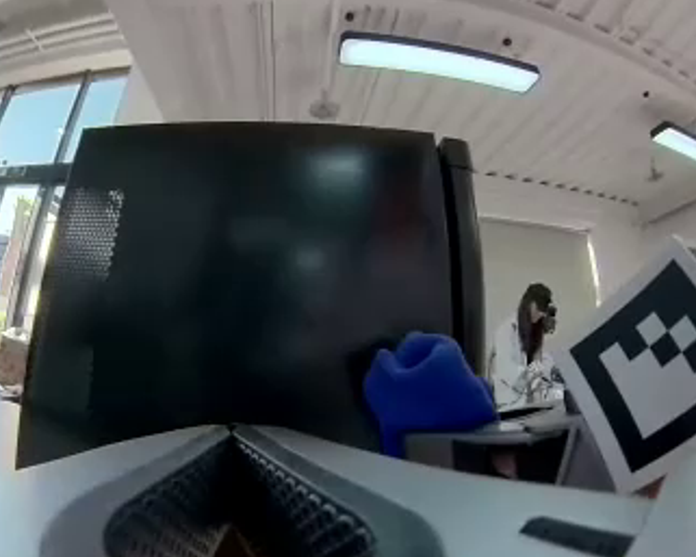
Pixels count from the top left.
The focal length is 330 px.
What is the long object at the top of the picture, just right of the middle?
A ceiling light
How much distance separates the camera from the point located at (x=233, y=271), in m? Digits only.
0.24
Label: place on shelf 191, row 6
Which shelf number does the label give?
Shelf 191
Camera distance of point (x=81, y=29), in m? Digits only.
2.76
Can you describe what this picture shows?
A large, dark, boxy object stands in a bright room with a blue object beside it, a black-and-white square marker at the right, and a person in white in the background.
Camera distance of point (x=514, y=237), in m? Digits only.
4.25
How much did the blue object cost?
I can't tell its price from the photo.
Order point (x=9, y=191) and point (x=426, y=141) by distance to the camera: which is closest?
point (x=426, y=141)
